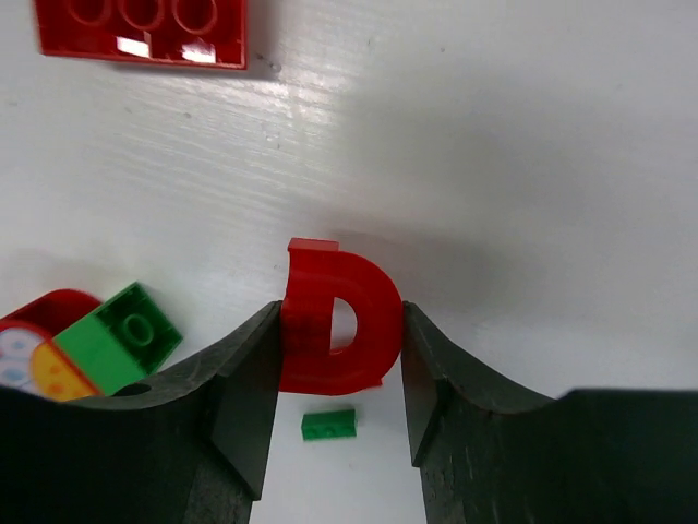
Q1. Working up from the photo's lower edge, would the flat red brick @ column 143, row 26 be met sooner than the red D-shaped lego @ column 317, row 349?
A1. No.

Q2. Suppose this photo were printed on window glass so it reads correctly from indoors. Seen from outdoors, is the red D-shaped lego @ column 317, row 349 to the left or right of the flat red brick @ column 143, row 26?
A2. Left.

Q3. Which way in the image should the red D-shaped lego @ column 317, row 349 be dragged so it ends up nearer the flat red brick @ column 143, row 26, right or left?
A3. Left.

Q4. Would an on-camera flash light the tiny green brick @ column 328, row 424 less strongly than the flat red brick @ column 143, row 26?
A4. Yes.

